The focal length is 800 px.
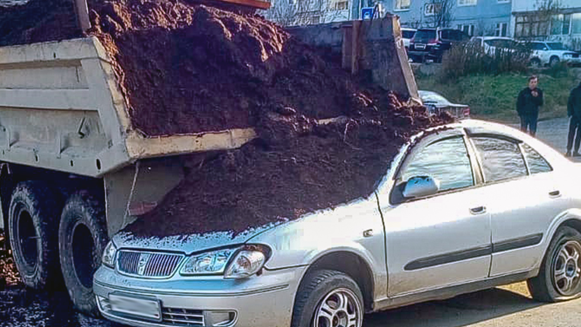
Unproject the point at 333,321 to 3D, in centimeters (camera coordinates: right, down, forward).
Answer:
(28, 105, 528)

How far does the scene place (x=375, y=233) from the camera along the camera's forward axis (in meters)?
5.40

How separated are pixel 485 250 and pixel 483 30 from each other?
53152 millimetres

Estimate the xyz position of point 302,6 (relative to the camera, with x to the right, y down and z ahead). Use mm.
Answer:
(449, -6122, 31284)

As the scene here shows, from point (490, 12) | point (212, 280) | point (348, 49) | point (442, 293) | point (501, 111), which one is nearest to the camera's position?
point (212, 280)

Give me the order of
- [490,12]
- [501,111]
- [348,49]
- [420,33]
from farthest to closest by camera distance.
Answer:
[490,12]
[420,33]
[501,111]
[348,49]

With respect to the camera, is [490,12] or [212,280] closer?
[212,280]

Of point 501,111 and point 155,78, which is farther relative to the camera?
point 501,111

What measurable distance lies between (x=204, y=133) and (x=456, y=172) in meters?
1.93

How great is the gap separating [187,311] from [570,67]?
3513 cm

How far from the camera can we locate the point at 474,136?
6361mm

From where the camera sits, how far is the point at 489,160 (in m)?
6.35

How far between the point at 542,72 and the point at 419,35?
35.5 ft

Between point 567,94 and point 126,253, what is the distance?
25384mm

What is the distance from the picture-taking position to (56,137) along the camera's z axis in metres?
6.49

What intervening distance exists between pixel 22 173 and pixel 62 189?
2.88 ft

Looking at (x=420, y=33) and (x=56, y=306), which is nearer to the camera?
(x=56, y=306)

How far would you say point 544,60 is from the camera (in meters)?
38.7

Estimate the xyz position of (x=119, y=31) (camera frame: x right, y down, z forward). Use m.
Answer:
(-1.32, -1.02, 6.12)

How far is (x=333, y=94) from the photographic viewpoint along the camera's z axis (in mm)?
6764

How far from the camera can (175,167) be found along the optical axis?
6.04 meters

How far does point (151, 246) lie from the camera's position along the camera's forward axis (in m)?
5.26

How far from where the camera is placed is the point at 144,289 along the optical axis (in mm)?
5099
